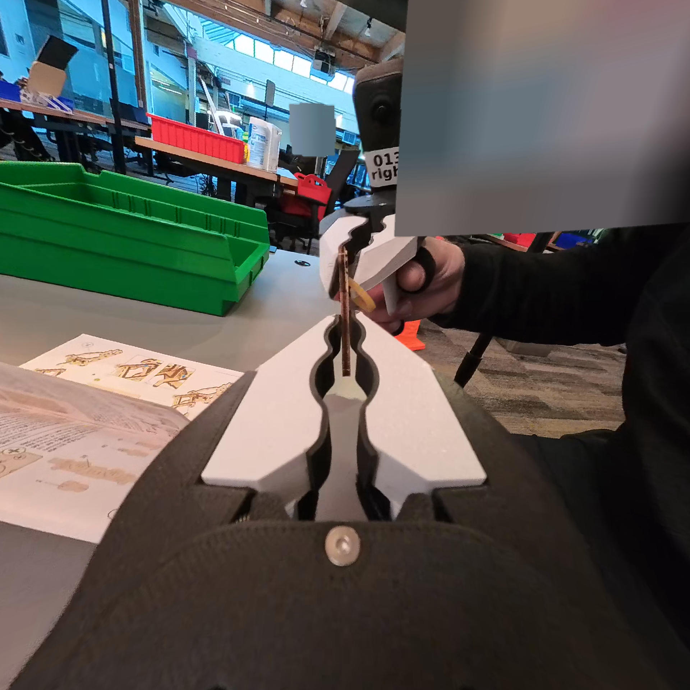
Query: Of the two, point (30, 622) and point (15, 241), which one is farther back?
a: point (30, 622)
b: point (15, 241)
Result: b
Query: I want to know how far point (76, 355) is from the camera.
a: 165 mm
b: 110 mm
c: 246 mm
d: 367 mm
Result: c
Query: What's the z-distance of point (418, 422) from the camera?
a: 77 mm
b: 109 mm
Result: a
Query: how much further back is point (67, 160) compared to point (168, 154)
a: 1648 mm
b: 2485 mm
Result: a
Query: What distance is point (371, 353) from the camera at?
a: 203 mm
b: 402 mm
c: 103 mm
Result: c
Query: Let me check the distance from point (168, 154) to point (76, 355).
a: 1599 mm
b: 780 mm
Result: a
